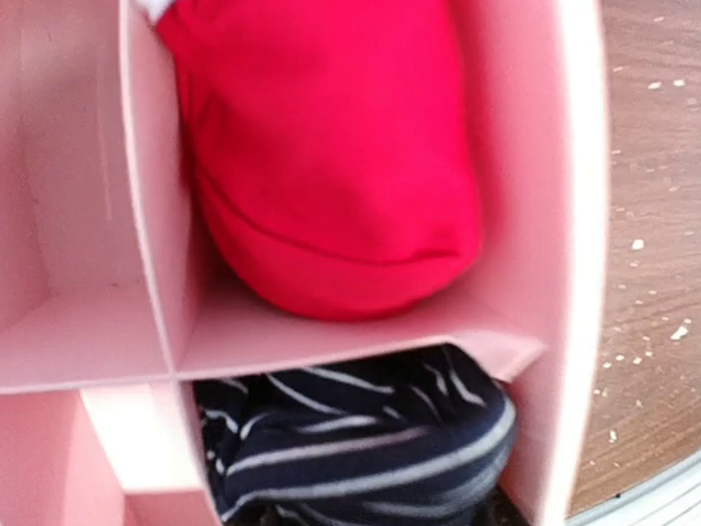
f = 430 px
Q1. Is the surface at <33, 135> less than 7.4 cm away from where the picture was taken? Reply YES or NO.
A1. NO

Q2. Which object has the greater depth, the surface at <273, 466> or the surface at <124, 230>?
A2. The surface at <124, 230>

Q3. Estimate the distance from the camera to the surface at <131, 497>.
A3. 14.2 cm

